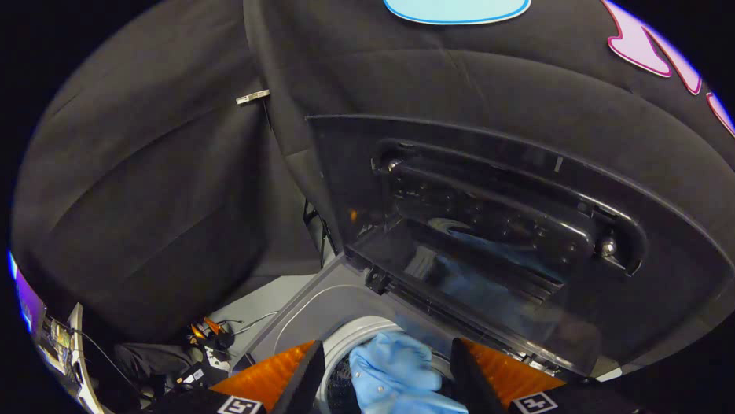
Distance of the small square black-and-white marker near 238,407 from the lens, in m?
0.054 m
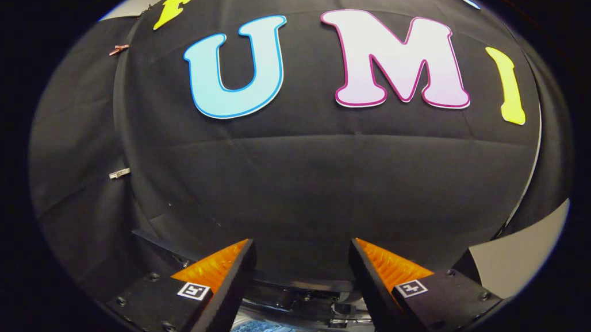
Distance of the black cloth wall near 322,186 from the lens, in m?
0.454 m
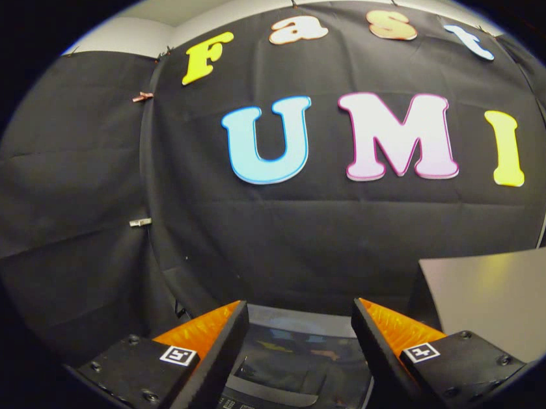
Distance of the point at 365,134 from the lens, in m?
0.542 m
